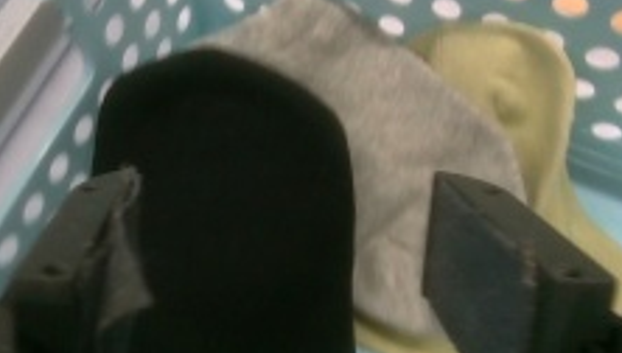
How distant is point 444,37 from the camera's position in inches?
7.61

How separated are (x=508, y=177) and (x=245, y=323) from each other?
0.08 m

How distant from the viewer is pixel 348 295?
18.2 centimetres

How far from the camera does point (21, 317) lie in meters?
0.07

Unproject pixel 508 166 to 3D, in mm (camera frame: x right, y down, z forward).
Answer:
(54, -3, 179)

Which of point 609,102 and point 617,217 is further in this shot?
point 617,217

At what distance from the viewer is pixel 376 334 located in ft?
0.65

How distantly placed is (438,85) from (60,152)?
0.12 m

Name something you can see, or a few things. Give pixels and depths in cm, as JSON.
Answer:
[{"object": "pale yellow sock", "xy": [514, 99], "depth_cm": 18.6}, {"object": "grey sock", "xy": [421, 138], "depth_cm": 20.0}, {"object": "basket", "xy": [614, 18], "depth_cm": 17.0}]

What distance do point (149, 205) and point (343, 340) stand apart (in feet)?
0.23

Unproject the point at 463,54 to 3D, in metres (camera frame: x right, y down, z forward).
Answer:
(0.045, -0.036, 0.189)

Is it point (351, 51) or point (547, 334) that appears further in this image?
point (351, 51)

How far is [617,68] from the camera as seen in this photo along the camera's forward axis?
184 mm

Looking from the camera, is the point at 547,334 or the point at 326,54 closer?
the point at 547,334

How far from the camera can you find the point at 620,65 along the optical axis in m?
0.18

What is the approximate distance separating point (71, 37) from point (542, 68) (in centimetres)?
13.4

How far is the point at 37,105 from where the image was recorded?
0.545 ft

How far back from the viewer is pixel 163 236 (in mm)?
175
